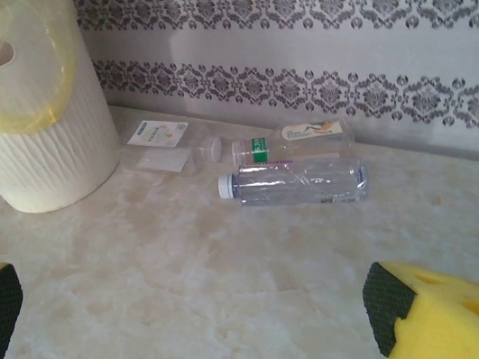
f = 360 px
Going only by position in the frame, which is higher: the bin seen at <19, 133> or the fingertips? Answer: The bin seen at <19, 133>
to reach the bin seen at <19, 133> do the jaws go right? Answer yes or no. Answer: No
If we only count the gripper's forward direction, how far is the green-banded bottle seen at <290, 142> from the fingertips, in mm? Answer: 360 mm
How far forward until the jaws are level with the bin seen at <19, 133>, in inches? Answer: 13.6 in
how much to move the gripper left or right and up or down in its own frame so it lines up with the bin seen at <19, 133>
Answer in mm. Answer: 219 mm to the left, 109 mm down
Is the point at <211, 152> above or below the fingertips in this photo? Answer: Above
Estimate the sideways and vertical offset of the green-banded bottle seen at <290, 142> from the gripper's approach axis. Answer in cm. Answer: 13.4 cm to the right, 13.0 cm down
